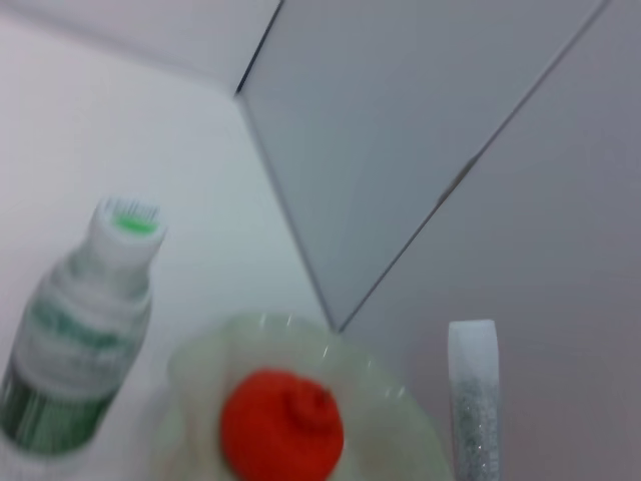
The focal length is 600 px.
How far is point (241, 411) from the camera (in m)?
0.412
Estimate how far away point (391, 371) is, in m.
0.506
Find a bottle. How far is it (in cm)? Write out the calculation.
Pixel: (85, 318)
Edge pixels: (25, 308), (139, 349)
Apparent size = √((139 − 25)² + (349 − 308)²) = 121 px
True size ≈ 5.8 cm
Distance from the camera = focal length × true size ÷ apparent size = 600 × 5.8 ÷ 121 = 28.8 cm
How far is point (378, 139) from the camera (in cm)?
55.8
